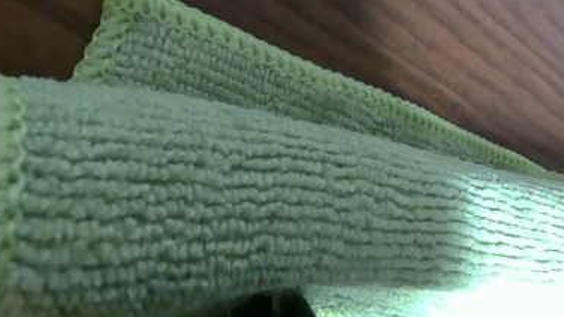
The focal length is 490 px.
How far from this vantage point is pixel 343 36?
0.103 metres

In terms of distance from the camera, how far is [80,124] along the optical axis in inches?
2.48

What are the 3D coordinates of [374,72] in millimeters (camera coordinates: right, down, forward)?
(21, -20, 111)

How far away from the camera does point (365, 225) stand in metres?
0.094

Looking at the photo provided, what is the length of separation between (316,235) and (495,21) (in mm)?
89

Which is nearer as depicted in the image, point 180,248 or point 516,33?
point 180,248

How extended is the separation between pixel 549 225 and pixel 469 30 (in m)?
0.058

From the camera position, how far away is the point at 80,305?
0.209ft

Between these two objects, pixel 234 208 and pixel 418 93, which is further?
pixel 418 93

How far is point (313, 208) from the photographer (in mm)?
85

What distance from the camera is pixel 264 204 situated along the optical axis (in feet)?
0.259

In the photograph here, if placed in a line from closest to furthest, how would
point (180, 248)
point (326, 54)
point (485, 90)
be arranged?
point (180, 248) → point (326, 54) → point (485, 90)

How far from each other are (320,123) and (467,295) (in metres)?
0.059

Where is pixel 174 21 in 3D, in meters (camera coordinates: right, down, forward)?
(-0.018, -0.022, 0.078)

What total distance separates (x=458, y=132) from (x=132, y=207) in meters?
0.092

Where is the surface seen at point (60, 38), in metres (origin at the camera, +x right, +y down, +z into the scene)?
(-0.033, -0.018, 0.071)

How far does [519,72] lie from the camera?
147 millimetres

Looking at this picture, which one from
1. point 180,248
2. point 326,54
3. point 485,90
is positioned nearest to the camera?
point 180,248

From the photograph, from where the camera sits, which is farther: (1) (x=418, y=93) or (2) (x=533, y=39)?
(2) (x=533, y=39)

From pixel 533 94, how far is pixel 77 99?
5.48 inches

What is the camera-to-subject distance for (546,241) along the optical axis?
13.6cm

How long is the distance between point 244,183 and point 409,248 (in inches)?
1.74

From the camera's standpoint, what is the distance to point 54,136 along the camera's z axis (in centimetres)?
6.1
